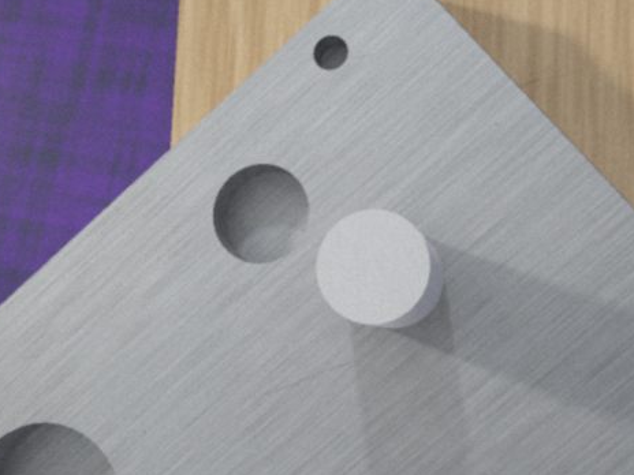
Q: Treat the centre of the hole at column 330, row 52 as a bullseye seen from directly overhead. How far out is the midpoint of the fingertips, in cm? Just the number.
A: 11
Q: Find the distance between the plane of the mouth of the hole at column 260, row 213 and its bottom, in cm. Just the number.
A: 1
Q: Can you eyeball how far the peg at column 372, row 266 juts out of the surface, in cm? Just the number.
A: 3
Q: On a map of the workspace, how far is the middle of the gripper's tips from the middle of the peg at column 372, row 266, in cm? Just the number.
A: 5
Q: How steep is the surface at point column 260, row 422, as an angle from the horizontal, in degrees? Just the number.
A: 0
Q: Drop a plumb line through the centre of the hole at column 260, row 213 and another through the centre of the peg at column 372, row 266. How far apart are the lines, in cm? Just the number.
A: 4
